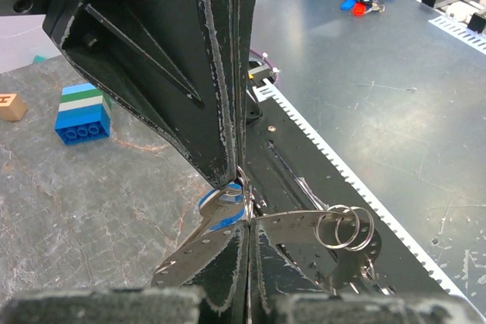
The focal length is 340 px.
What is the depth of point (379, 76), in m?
0.526
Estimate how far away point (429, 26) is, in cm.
60.0
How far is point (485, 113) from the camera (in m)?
0.463
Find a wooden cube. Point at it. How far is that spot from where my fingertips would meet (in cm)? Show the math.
Where the fingertips would meet: pixel (250, 228), depth: about 14.9 cm
Wooden cube: pixel (9, 107), depth: about 50.3 cm
Forward = object depth - fingertip depth = 50.3 - 14.9 = 35.4 cm
Right of the fingertips: about -37.1 cm
Down from the fingertips: about -13.8 cm
Distance = sqrt(forward^2 + right^2 + down^2) = sqrt(35.4^2 + (-37.1)^2 + (-13.8)^2) = 53.1 cm
